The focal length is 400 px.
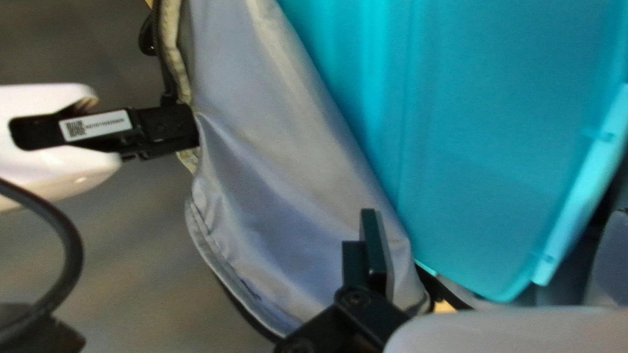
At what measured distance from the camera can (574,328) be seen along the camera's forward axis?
7.2 cm

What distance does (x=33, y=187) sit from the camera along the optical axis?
0.193m

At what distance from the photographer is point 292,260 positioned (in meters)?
0.251

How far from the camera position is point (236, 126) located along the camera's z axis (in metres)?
0.258

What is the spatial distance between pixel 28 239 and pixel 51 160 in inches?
22.45

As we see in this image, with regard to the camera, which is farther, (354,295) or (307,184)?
(307,184)

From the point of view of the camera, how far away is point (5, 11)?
0.656 meters

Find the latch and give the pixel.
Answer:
[594, 178]

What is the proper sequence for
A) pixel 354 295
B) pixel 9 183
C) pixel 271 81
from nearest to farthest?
pixel 354 295 < pixel 9 183 < pixel 271 81

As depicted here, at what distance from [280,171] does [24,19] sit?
655 millimetres

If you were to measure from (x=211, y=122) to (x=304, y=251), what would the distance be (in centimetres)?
10.5

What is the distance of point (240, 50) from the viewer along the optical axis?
0.235 metres

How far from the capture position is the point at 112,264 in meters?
0.668

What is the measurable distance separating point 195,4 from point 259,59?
0.172ft

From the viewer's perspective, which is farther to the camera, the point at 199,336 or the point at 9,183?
the point at 199,336

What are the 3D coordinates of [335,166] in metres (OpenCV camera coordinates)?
(0.013, -0.006, 0.233)

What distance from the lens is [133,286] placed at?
2.189ft

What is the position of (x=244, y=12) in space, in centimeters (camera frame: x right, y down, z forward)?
(-3.8, -9.0, 22.3)
